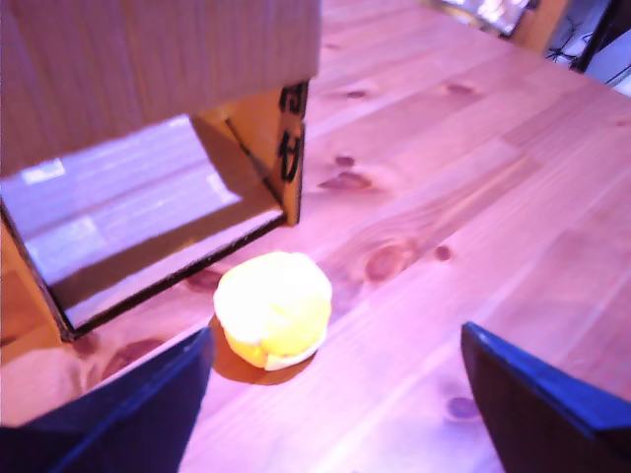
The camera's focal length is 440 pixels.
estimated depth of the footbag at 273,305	8.0 in
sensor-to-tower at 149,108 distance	6.8 in
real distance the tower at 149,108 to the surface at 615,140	16.0 in
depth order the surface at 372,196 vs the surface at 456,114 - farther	the surface at 456,114
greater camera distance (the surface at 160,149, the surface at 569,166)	the surface at 569,166
